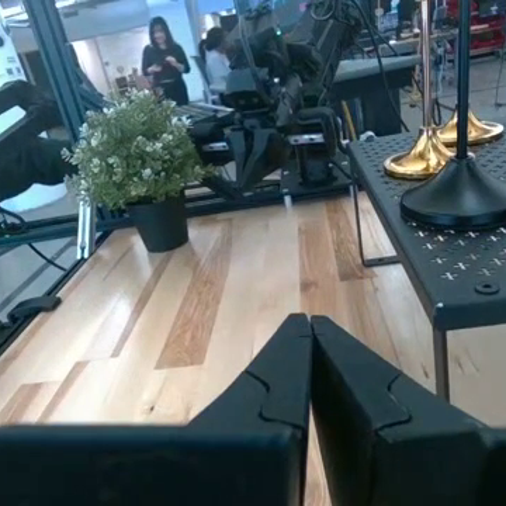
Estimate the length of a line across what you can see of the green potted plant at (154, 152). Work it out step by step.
Actual span ≈ 14.8 cm
Edge pixels: (114, 208), (180, 118)
Apparent span = √((180 − 114)² + (208 − 118)²) = 112 px
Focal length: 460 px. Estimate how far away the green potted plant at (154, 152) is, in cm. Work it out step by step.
Depth = focal length × actual span / apparent span = 460 × 14.8 / 112 = 60.8 cm
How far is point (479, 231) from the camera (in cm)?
24.4
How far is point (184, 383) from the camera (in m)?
0.392
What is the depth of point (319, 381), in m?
0.085
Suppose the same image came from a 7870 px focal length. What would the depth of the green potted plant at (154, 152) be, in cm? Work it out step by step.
Depth = focal length × actual span / apparent span = 7870 × 14.8 / 112 = 1040.0 cm
